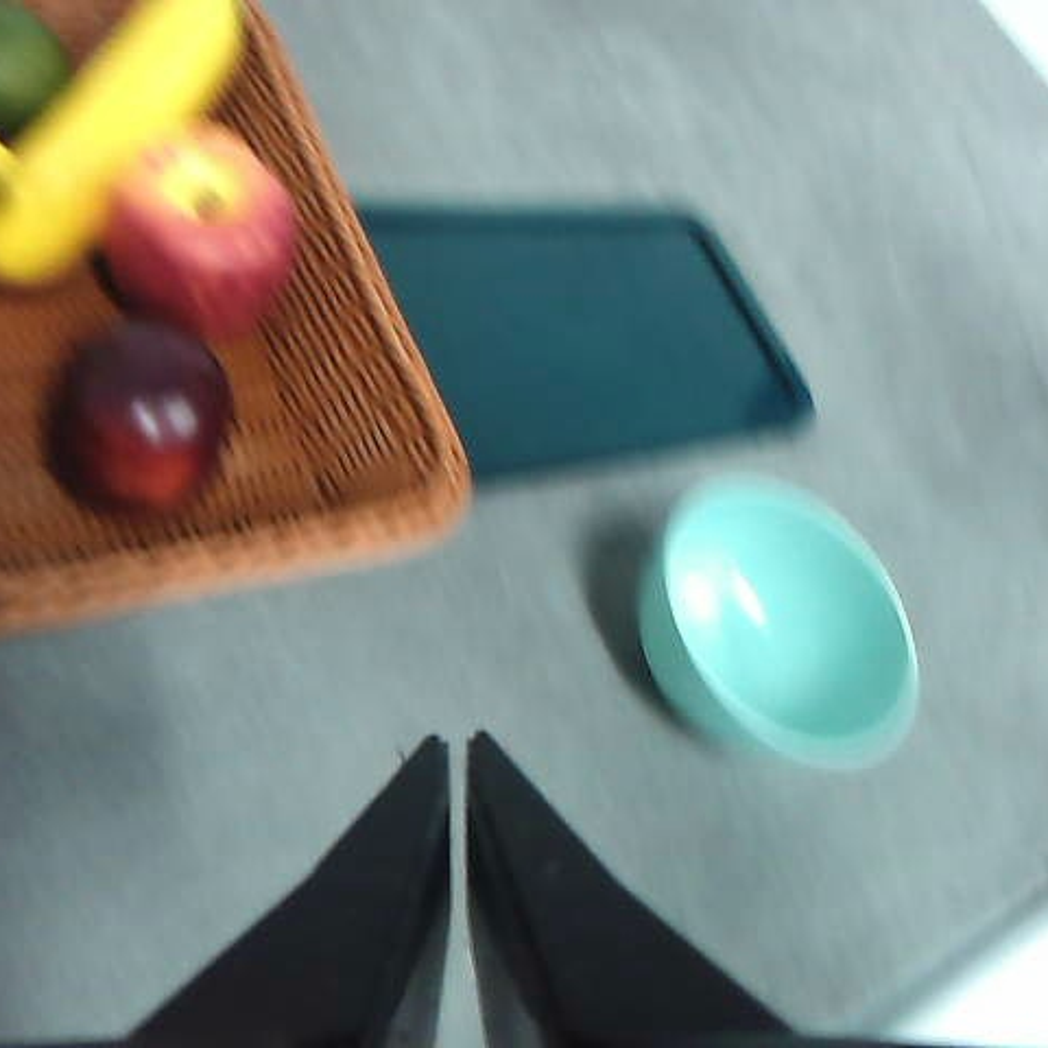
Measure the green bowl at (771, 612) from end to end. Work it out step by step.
True span ≈ 12.3 cm
Endpoints: (642, 583), (916, 656)
Span in pixels = √((916 − 642)² + (656 − 583)²) = 284 px
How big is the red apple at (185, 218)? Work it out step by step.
True span ≈ 6.7 cm
Endpoints: (129, 170), (274, 296)
Span in pixels = √((274 − 129)² + (296 − 170)²) = 192 px
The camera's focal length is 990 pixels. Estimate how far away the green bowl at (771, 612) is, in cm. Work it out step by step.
Distance = focal length × true span ÷ span in pixels = 990 × 12.3 ÷ 284 = 42.9 cm
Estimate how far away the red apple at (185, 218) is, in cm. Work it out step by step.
Distance = focal length × true span ÷ span in pixels = 990 × 6.7 ÷ 192 = 34.5 cm
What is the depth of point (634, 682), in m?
0.424
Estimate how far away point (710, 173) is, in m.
0.641
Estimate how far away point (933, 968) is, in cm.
41.3
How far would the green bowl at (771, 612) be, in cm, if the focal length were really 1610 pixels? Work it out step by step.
Distance = focal length × true span ÷ span in pixels = 1610 × 12.3 ÷ 284 = 69.7 cm
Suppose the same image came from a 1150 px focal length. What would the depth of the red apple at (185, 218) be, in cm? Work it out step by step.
Distance = focal length × true span ÷ span in pixels = 1150 × 6.7 ÷ 192 = 40.1 cm
